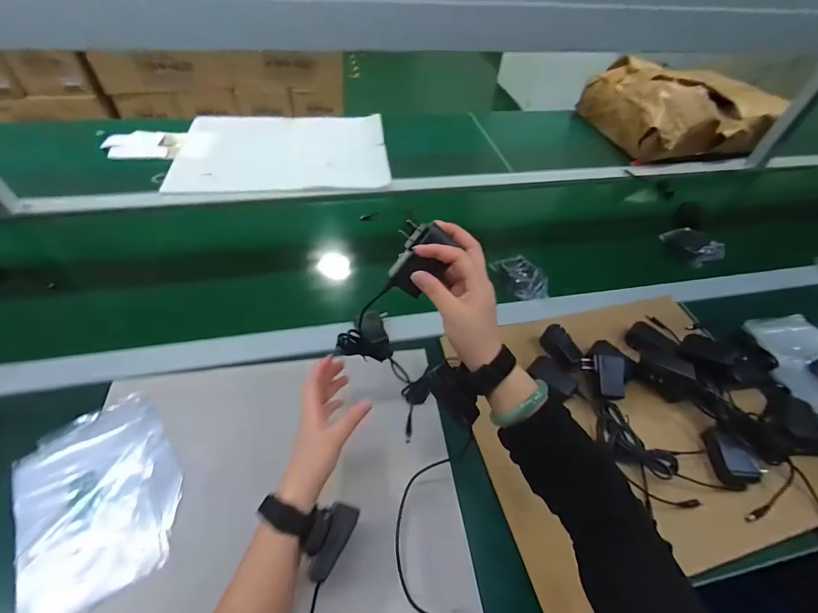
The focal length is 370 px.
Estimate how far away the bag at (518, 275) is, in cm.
74.7
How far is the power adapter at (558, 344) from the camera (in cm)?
61.1
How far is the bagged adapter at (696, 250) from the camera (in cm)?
85.3
